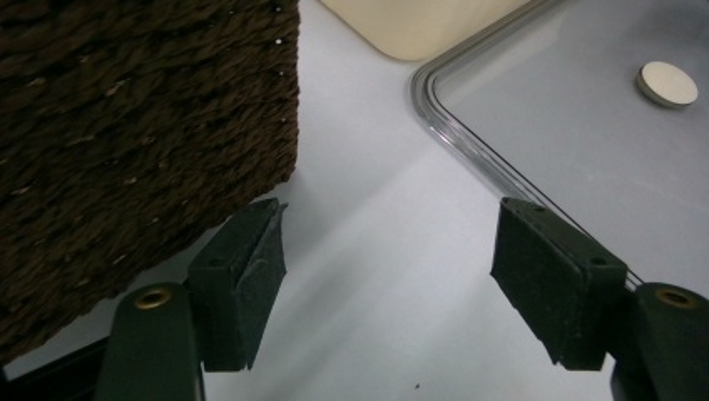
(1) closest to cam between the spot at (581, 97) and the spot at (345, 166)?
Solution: The spot at (345, 166).
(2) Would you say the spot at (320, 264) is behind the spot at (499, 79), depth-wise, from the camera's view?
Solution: No.
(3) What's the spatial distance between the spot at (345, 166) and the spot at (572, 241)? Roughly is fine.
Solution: 112 mm.
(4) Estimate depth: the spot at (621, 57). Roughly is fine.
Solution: 244 mm.
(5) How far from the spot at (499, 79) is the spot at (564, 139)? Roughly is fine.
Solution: 51 mm.
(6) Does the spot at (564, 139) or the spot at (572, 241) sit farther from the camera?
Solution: The spot at (564, 139).
